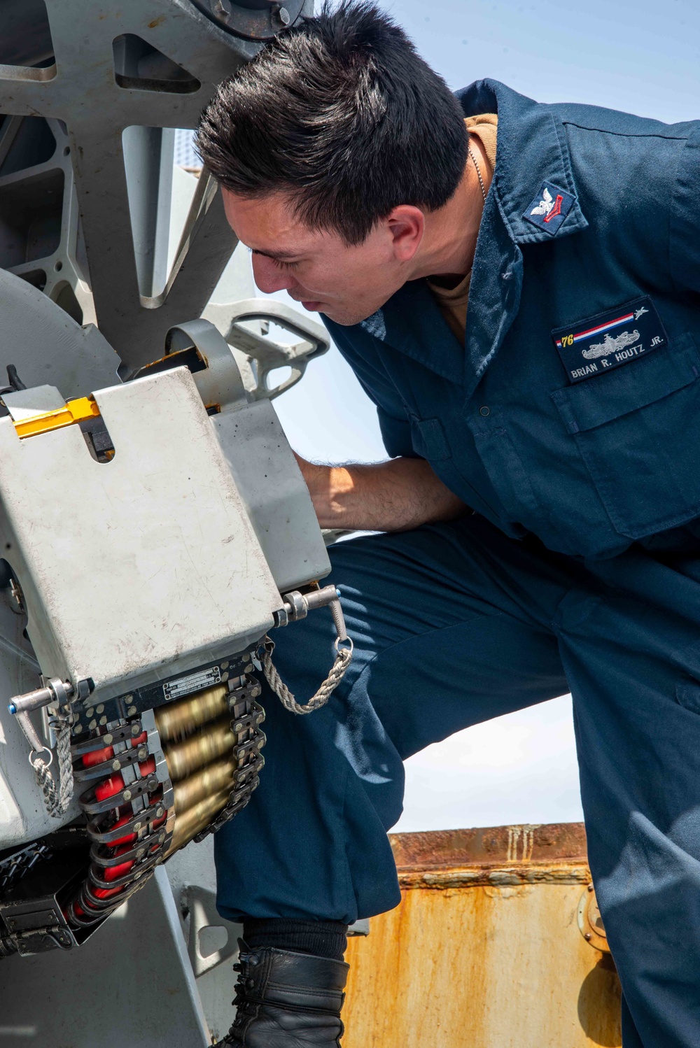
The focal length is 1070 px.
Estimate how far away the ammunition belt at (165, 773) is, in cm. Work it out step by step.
Endpoints: (248, 654), (72, 927)
Actual span ≈ 41.5 cm
Span in pixels = √((248 - 72)² + (927 - 654)²) = 325 px
Distance from the camera = focal length · actual span / span in pixels = 1070 · 41.5 / 325 = 136.6 cm
